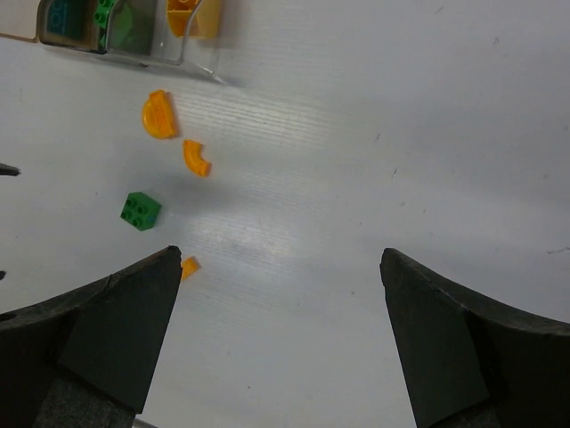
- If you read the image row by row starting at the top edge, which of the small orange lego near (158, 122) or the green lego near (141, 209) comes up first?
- the small orange lego
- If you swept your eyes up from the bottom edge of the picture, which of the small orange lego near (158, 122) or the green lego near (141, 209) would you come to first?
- the green lego
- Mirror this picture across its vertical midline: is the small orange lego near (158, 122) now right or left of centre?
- right
